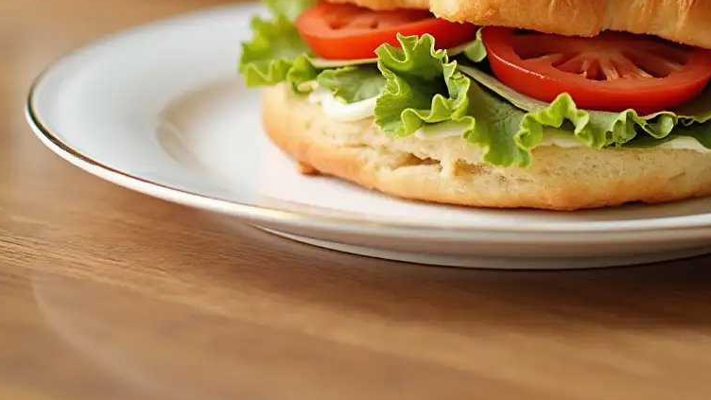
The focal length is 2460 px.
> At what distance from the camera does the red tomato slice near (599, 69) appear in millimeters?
652
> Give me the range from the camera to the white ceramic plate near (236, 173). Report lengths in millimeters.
675
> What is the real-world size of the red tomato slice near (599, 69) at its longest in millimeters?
58
